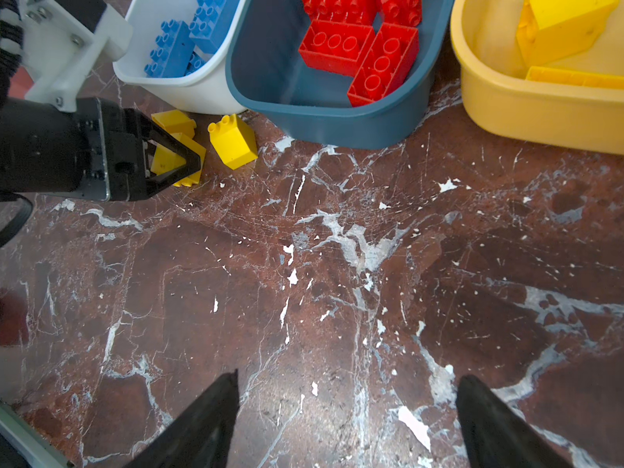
* **the small yellow lego at pixel (x=232, y=135)_width:** 1.5 in
* **the dark teal tub at pixel (x=276, y=86) z-depth:** 9.8 in
* **farther of the yellow brick at pixel (x=167, y=160) and the yellow tub at pixel (x=596, y=119):** The yellow brick
* **the small yellow lego at pixel (x=232, y=135) depth value:** 9.7 in
